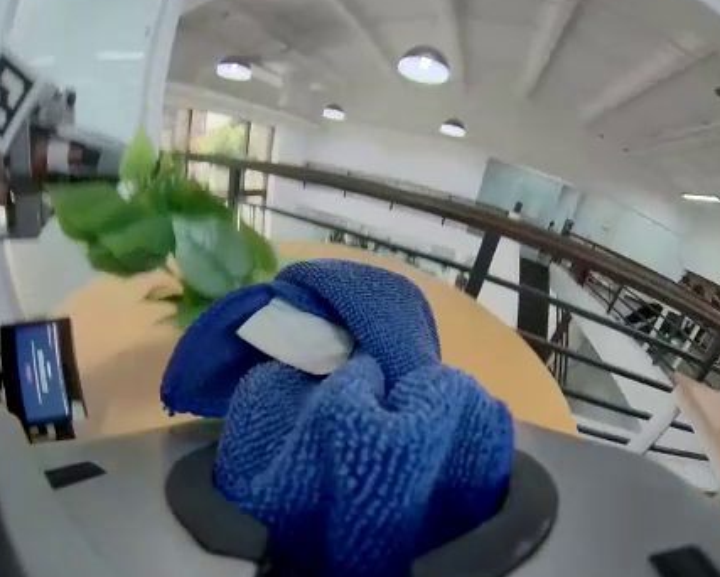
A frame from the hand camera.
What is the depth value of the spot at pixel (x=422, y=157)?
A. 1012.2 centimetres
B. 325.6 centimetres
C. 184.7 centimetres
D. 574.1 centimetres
D
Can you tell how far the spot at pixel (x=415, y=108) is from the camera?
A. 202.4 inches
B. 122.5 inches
A
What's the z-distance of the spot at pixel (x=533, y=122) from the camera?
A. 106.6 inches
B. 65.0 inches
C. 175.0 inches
C
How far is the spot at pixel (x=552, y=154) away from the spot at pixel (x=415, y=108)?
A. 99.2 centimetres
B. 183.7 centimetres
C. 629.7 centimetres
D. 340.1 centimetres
D
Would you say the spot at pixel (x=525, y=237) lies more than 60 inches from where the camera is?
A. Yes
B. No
B
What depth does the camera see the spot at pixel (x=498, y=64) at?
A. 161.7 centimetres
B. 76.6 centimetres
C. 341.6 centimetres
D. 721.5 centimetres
C
